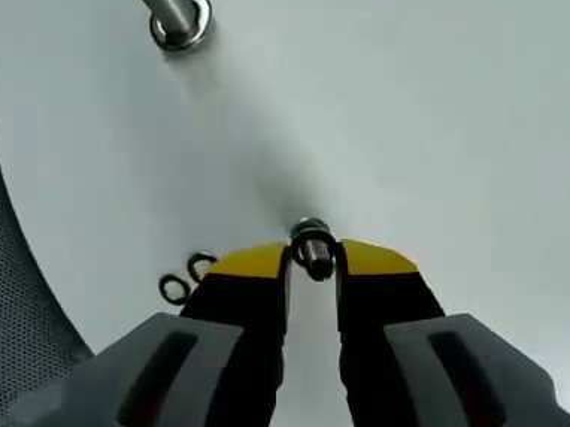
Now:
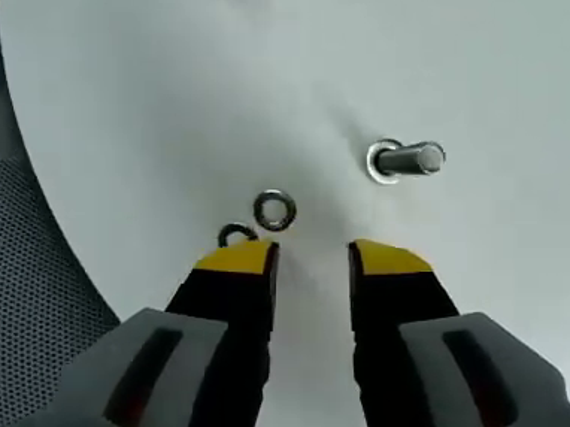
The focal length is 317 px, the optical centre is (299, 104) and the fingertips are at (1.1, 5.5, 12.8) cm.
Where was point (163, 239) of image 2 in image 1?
[125, 266]
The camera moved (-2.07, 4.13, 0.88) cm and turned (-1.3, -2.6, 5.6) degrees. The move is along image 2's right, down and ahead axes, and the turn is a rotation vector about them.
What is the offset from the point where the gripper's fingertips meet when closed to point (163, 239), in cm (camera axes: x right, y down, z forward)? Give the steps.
Same point in image 1: (125, 266)
Lens distortion: too large to triangulate
Depth ≈ 13.6 cm
Right of the camera ≈ -6.7 cm
Down from the camera ≈ 6.7 cm
From the fingertips = (right, down, depth) - fingertips = (-6.7, 6.7, 13.6) - (1.1, 5.5, 12.8) = (-7.8, 1.2, 0.8) cm
Between the fingers? no
